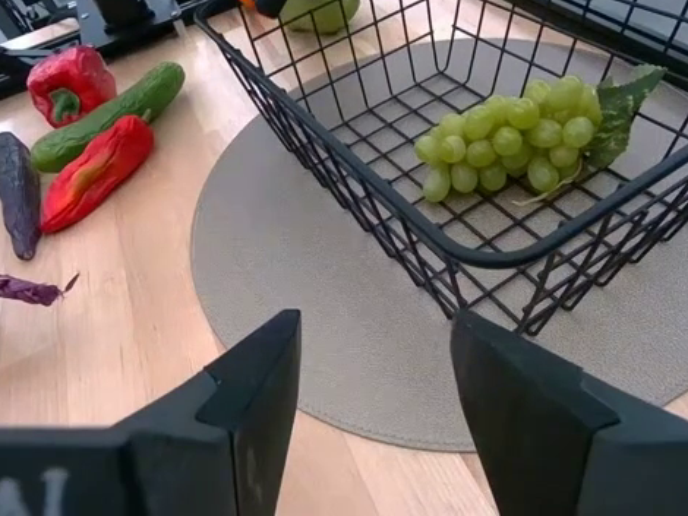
Turning the picture a quarter turn counterclockwise, is the cucumber at (150,94) then below or above the aubergine at (6,152)?
Answer:
above
Would it be a mistake to describe the cucumber at (150,94) as being to the right of the aubergine at (6,152) in this photo?
Answer:
no
Is the left half of the image free of the part of the basket at (488,258)?
Answer:
yes
With the least rotation, the arm should get the long red pepper at (117,151) off the edge of the image. Should the camera yaw right or left?
Answer:
right
